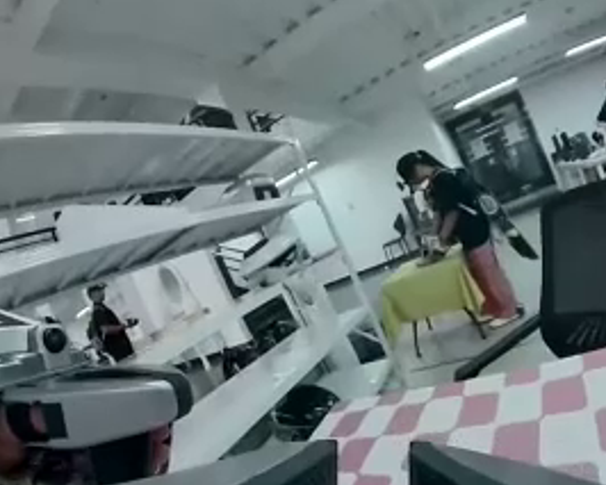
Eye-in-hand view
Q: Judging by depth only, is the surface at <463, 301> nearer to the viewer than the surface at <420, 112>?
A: Yes
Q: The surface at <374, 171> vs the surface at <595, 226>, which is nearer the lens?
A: The nearer one is the surface at <595, 226>.
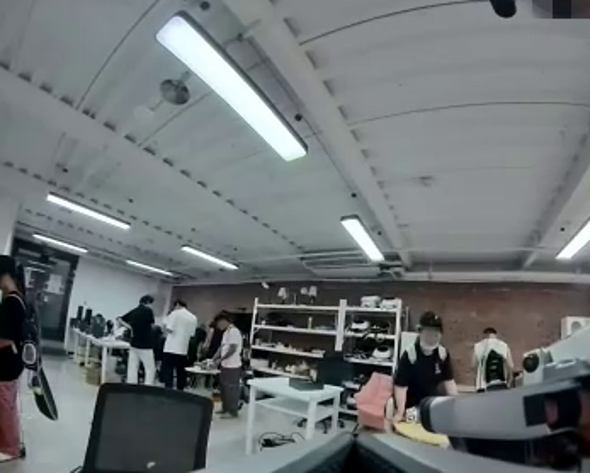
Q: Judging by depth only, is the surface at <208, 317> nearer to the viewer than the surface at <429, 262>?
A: No
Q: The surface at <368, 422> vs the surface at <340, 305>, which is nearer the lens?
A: The nearer one is the surface at <368, 422>.
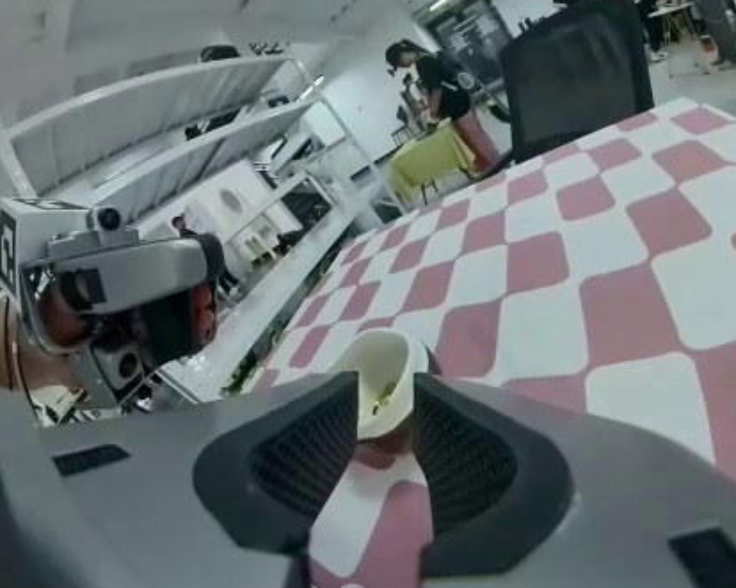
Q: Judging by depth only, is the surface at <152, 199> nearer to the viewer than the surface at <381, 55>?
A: Yes
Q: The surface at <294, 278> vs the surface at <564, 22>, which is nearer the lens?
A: The nearer one is the surface at <564, 22>.
